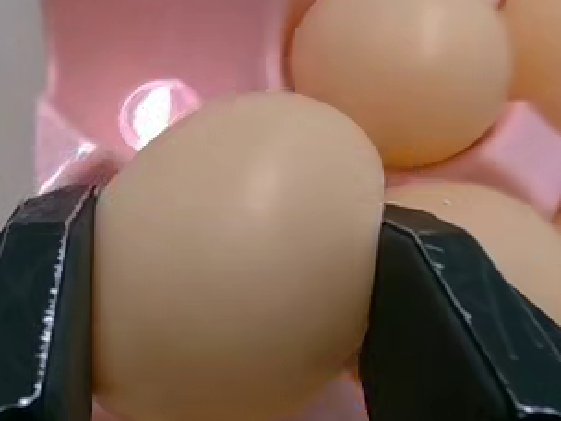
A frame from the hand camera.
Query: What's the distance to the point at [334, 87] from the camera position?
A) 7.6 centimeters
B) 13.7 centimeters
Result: B)
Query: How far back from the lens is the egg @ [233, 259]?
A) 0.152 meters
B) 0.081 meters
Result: B)
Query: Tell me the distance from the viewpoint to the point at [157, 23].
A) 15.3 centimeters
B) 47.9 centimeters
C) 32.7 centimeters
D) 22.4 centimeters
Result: A)
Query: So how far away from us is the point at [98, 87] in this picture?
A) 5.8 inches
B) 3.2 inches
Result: A)
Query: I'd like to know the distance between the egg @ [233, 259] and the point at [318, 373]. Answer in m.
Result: 0.019 meters.
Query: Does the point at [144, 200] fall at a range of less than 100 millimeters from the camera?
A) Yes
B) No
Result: A)
